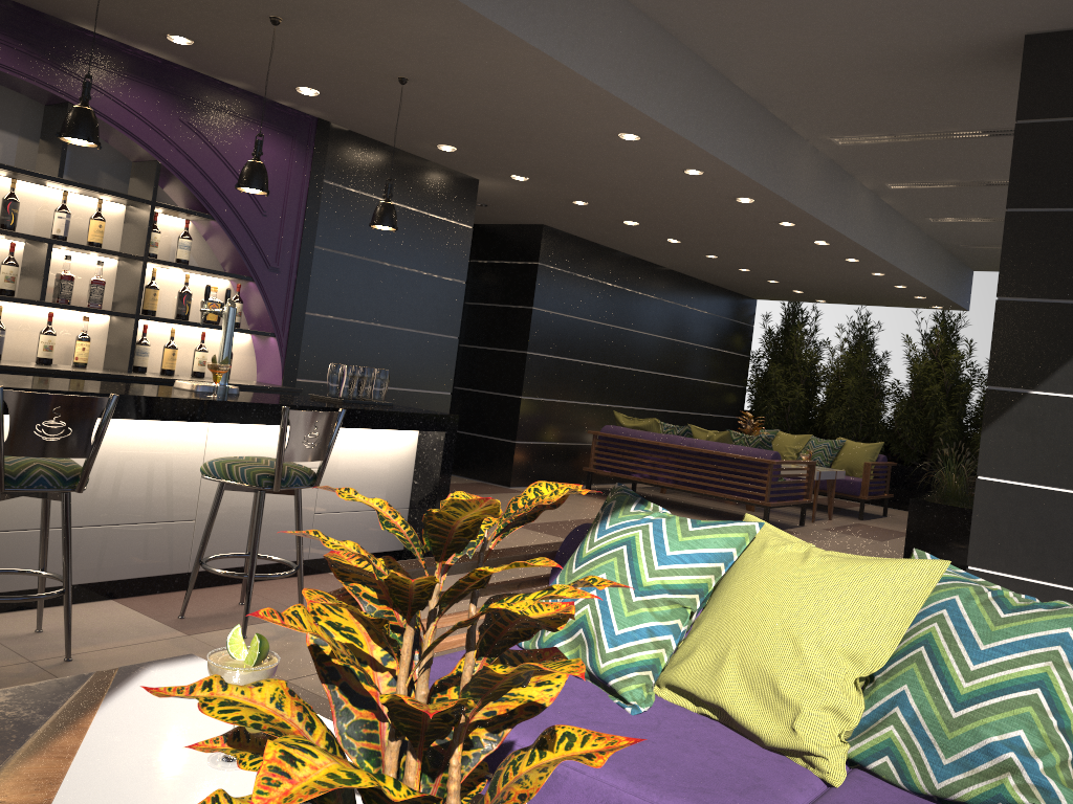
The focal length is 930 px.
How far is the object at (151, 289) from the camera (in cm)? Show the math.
Edge pixels: (155, 268), (148, 315)
Physical size ≈ 29.2 cm
Size in the image = √((155 − 148)² + (315 − 268)²) = 48 px
Distance from the camera = focal length × physical size ÷ size in the image = 930 × 29.2 ÷ 48 = 565.8 cm
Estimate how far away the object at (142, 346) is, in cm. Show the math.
Edge pixels: (145, 324), (139, 373)
Physical size ≈ 30.0 cm
Size in the image = √((145 − 139)² + (373 − 324)²) = 49 px
Distance from the camera = focal length × physical size ÷ size in the image = 930 × 30.0 ÷ 49 = 569.4 cm
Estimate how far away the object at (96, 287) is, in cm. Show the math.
Edge pixels: (101, 260), (94, 308)
Physical size ≈ 28.4 cm
Size in the image = √((101 − 94)² + (308 − 260)²) = 49 px
Distance from the camera = focal length × physical size ÷ size in the image = 930 × 28.4 ÷ 49 = 539.0 cm
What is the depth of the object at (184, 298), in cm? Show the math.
Edge pixels: (187, 274), (182, 321)
Physical size ≈ 29.8 cm
Size in the image = √((187 − 182)² + (321 − 274)²) = 47 px
Distance from the camera = focal length × physical size ÷ size in the image = 930 × 29.8 ÷ 47 = 589.7 cm
